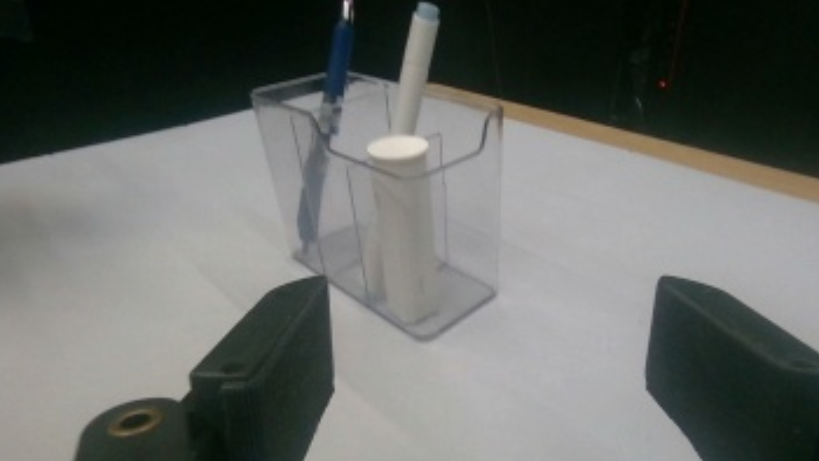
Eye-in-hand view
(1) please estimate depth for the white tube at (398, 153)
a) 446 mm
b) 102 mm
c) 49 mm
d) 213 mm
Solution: d
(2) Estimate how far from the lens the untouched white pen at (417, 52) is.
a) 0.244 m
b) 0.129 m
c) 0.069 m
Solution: a
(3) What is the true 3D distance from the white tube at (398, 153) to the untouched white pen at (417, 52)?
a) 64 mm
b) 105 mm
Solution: a
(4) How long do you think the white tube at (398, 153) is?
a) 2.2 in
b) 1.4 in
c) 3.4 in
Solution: c
